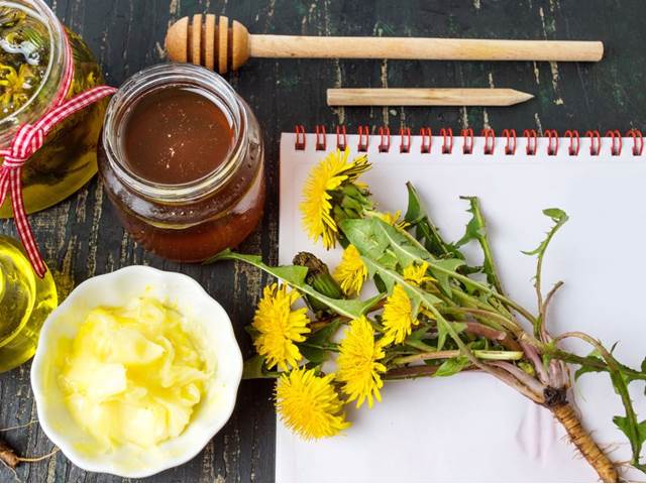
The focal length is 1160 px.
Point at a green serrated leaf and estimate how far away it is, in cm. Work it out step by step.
Location: (300, 285)
Endpoints: (223, 251), (368, 310)
Size in pixels = sqrt((368 - 223)^2 + (310 - 251)^2) = 157 px
True size ≈ 6.0 cm
Distance = focal length * true size / size in pixels = 1160 * 6.0 / 157 = 44.3 cm
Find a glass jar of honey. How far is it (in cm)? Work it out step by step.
Location: (182, 161)
Endpoints: (157, 67), (208, 256)
Size in pixels = sqrt((208 - 157)^2 + (256 - 67)^2) = 196 px
True size ≈ 7.4 cm
Distance = focal length * true size / size in pixels = 1160 * 7.4 / 196 = 43.8 cm
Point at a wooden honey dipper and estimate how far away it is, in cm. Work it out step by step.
Location: (244, 44)
Endpoints: (166, 41), (602, 53)
Size in pixels = sqrt((602 - 166)^2 + (53 - 41)^2) = 436 px
True size ≈ 18.4 cm
Distance = focal length * true size / size in pixels = 1160 * 18.4 / 436 = 49.0 cm
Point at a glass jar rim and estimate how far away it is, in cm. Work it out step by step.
Location: (162, 82)
Endpoints: (115, 174), (228, 84)
Size in pixels = sqrt((228 - 115)^2 + (174 - 84)^2) = 144 px
True size ≈ 5.4 cm
Distance = focal length * true size / size in pixels = 1160 * 5.4 / 144 = 43.5 cm
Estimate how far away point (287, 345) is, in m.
0.441
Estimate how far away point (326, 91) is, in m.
0.497
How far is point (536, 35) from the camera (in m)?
0.512
